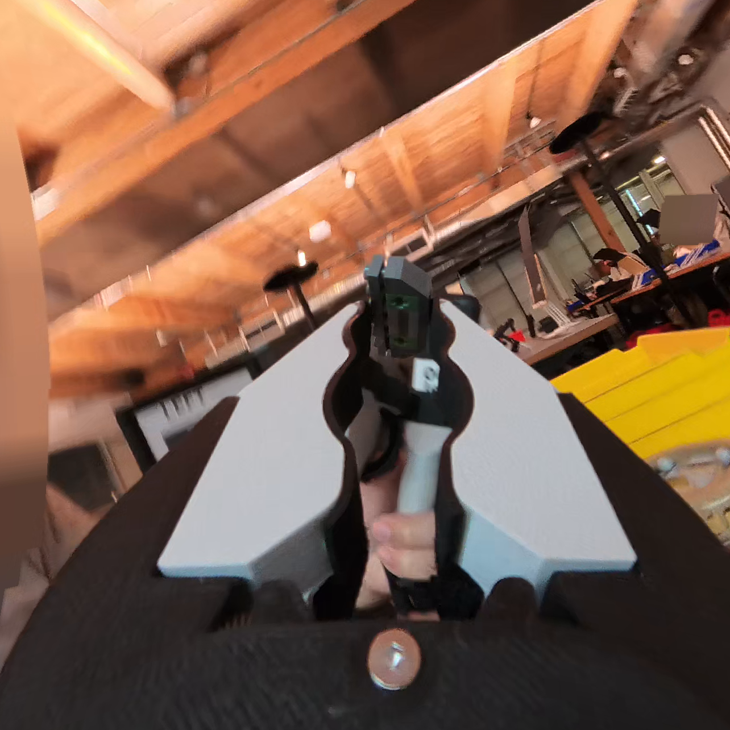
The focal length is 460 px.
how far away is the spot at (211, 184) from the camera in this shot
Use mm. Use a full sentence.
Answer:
The z-distance from the camera to the spot at (211, 184) is 3562 mm.
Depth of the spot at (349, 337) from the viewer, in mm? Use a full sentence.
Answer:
Along the camera's viewing axis, the spot at (349, 337) is 114 mm out.
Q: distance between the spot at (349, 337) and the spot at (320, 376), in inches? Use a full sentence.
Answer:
From the spot at (349, 337) to the spot at (320, 376) it is 0.7 in.
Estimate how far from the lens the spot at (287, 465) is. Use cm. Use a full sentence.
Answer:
From where the picture was taken, the spot at (287, 465) is about 8.1 cm away.
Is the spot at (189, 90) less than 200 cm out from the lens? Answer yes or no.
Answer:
No.
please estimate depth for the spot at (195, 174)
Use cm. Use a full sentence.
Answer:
In this image, the depth of the spot at (195, 174) is roughly 338.9 cm.
